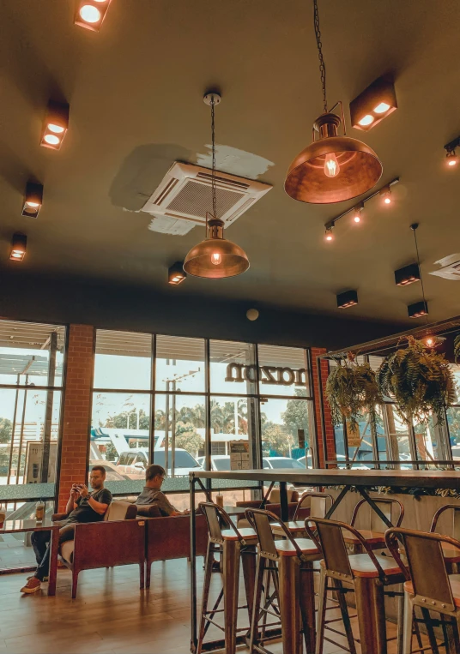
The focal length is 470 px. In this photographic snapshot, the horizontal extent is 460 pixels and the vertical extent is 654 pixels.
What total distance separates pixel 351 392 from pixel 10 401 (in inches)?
175

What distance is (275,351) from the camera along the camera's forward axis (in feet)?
27.0

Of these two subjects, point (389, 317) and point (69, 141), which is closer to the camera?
point (69, 141)

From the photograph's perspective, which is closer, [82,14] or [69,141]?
[82,14]

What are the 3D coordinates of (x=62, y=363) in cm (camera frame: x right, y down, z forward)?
(-233, 50, 657)

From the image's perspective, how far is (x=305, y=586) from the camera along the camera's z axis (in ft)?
8.48

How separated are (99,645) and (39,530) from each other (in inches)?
59.5

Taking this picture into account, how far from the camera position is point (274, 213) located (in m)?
4.95

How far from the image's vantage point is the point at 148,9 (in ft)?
8.84

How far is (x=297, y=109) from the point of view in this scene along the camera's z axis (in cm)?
349

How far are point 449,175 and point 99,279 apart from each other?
460 cm

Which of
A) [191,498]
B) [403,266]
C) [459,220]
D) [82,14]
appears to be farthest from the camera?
[403,266]

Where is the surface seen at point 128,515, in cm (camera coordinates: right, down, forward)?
(-104, 193, 483)

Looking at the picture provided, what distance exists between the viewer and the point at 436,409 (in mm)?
3939

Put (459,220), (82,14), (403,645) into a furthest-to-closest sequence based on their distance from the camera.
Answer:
(459,220), (82,14), (403,645)

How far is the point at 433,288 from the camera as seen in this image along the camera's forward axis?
7.39 meters

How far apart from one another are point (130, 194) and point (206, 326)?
11.2 feet

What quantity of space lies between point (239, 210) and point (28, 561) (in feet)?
15.7

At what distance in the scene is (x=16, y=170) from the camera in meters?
4.11

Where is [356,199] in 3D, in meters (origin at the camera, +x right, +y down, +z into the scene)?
(1.26, -1.27, 4.69)

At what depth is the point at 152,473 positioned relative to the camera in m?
5.29

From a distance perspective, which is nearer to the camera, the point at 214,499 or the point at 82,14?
the point at 82,14

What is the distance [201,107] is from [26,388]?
15.0 feet
